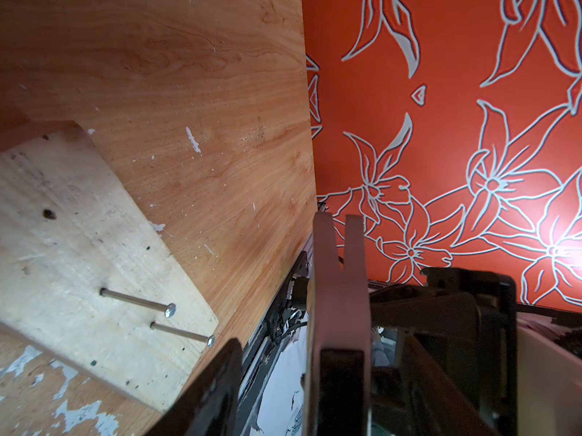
Is the nail at (168, 309) on the left or right of the gripper as seen in the photo?
Left, judging by the image.
Is the wood block at (42, 262) on the left or right of the gripper as seen in the photo?
Left, judging by the image.
image from the wrist: is it up or down to get on the wood block at (42, 262)
The gripper should go up.
How far ahead of the fingertips, along the gripper's axis, is the nail at (168, 309)? (in centimeters) Round it.
The nail at (168, 309) is 4 centimetres ahead.
